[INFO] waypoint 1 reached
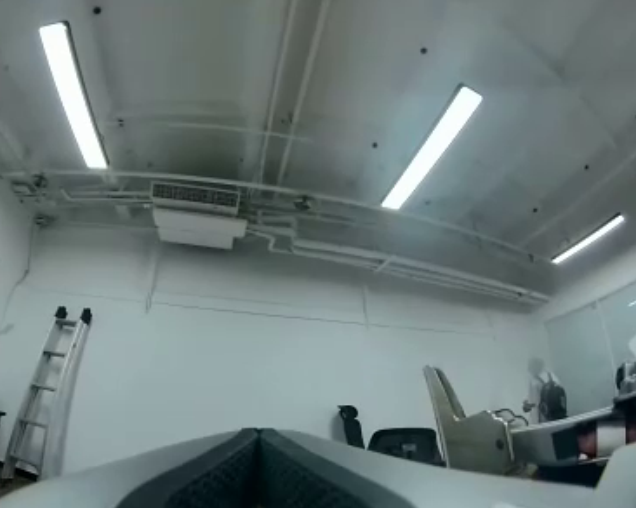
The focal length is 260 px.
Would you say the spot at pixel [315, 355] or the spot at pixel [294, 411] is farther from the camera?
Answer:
That would be the spot at pixel [315, 355].
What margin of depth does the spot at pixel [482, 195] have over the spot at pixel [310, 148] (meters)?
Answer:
The spot at pixel [482, 195] is 0.46 metres farther back.
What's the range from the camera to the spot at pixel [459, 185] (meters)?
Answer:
The depth is 2.70 metres.
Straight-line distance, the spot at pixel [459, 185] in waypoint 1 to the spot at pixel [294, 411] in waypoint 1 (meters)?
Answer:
My estimate is 2.72 metres.
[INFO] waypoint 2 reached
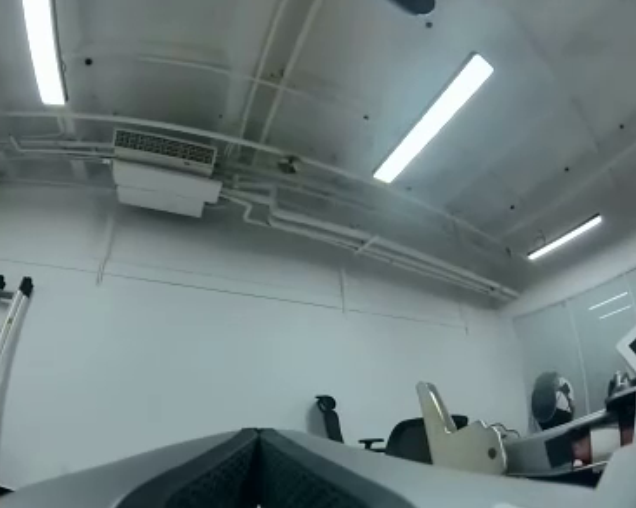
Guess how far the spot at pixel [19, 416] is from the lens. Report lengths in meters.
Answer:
Around 0.98 metres.
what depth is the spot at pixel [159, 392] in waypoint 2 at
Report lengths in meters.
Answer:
Somewhere near 1.70 metres.
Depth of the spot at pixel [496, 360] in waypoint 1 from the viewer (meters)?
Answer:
2.72 metres or so.
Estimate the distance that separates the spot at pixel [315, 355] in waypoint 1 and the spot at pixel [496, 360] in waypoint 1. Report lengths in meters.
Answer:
2.16 metres
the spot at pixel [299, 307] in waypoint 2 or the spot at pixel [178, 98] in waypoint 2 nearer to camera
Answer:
Closer: the spot at pixel [178, 98] in waypoint 2
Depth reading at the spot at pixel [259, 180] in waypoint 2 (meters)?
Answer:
The depth is 2.63 metres.
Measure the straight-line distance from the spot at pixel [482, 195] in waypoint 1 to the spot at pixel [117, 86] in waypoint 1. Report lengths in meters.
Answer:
Looks like 3.57 metres.
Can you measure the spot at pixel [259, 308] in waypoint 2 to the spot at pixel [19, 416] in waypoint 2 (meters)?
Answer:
roughly 2.44 metres
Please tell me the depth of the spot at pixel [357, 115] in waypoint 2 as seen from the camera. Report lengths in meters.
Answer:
About 2.47 metres.
